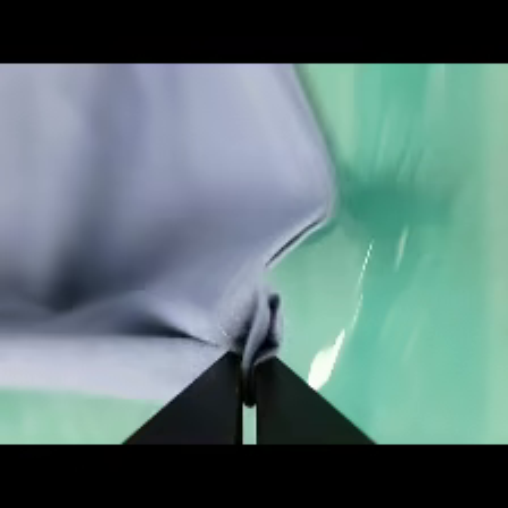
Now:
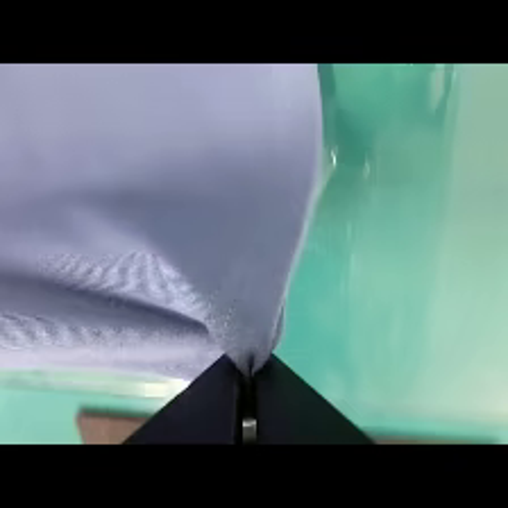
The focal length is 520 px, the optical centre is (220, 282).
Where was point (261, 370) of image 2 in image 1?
on the gripper
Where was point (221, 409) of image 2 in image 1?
on the gripper
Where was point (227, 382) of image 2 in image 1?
on the gripper
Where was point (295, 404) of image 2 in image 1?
on the gripper
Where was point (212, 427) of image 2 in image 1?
on the gripper
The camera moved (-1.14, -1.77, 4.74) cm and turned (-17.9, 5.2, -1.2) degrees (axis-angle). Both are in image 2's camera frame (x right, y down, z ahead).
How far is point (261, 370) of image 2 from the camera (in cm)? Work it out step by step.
Match in image 1: it moves with the camera, so can't triangulate
Depth by eye: about 14.5 cm
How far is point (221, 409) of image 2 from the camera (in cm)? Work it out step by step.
Match in image 1: it moves with the camera, so can't triangulate
Depth by eye: about 11.9 cm
